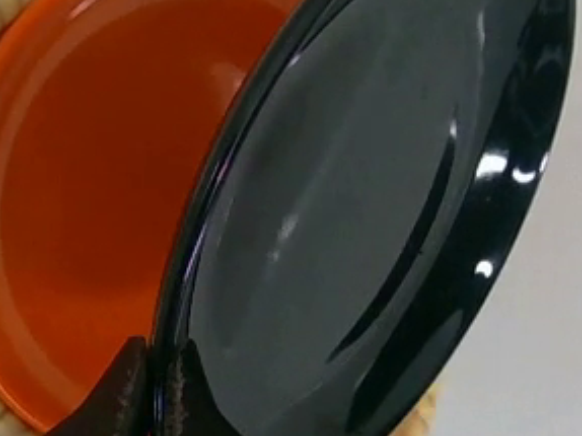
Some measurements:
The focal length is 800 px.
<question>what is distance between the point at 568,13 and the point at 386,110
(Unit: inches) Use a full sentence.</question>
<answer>Between the point at 568,13 and the point at 386,110, the distance is 2.5 inches.</answer>
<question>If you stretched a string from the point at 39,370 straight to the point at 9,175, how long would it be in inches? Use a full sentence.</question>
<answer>A string stretched from the point at 39,370 to the point at 9,175 would measure 2.1 inches.</answer>
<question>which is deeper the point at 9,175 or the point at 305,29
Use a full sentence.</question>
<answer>From the camera's viewpoint, the farther of the point at 9,175 and the point at 305,29 is the point at 9,175.</answer>
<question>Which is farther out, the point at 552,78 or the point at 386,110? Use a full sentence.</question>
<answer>Of the point at 552,78 and the point at 386,110, the camera is farther from the point at 552,78.</answer>
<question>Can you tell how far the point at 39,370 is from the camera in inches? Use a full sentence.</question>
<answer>The estimated depth of the point at 39,370 from the camera is 8.2 inches.</answer>
